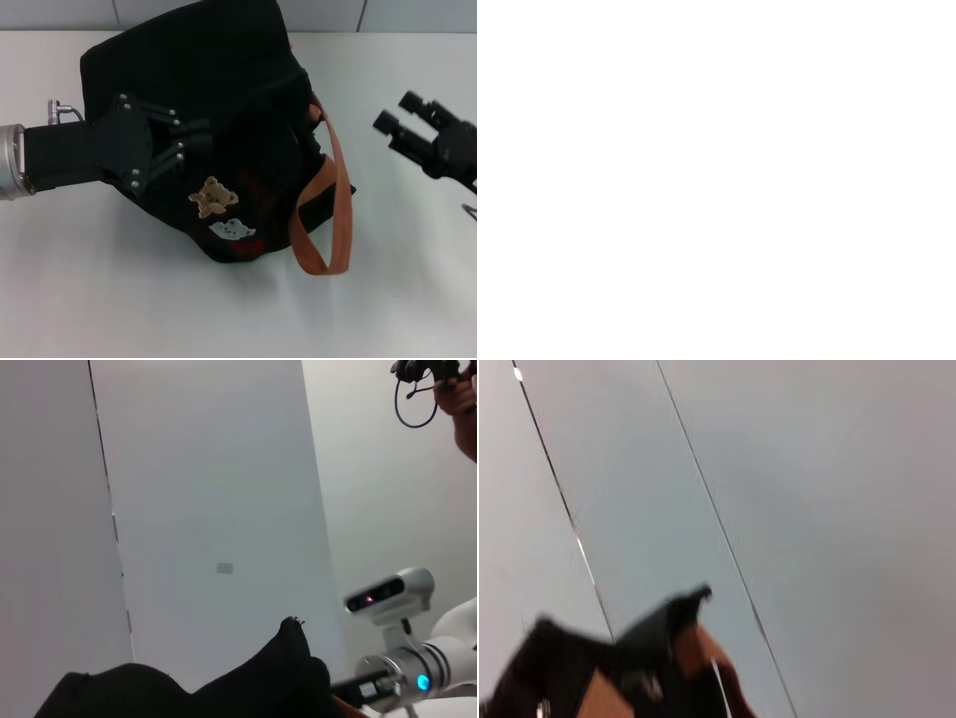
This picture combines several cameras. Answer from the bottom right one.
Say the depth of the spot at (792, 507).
61.3 cm, roughly.
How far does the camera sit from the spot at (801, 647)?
About 63.1 cm.
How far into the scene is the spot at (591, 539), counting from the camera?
That's 90.7 cm.
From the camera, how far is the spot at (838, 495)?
56.8 cm, roughly.
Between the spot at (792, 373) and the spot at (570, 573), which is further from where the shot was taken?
That would be the spot at (570, 573).
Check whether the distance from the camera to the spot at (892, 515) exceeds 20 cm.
Yes.
